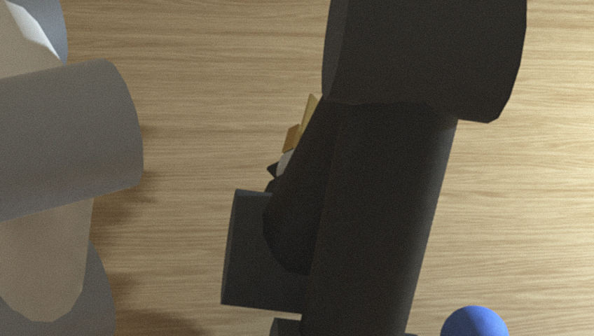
Q1. Tell me the depth offset from the point at <18, 124> to the point at <252, 21>. A rough figure will do.
A1. Depth difference is 79 centimeters.

Q2. Distance from camera to the point at <483, 12>: does it exceed 100 centimeters? Return a boolean.
A2. False

Q3. From where this photo was taken, how far away is the point at <562, 157>? A rough figure will do.
A3. Depth: 125 centimeters.

Q4. Let me know the depth of the point at <251, 96>. A rough figure will do.
A4. Looks like 124 centimeters.

Q5. From this vantage point, how far off is the point at <214, 257>? A rough figure will do.
A5. Around 105 centimeters.

Q6. Compute the depth of the point at <593, 284> in camera coordinates. A rough figure will do.
A6. It's 111 centimeters away.

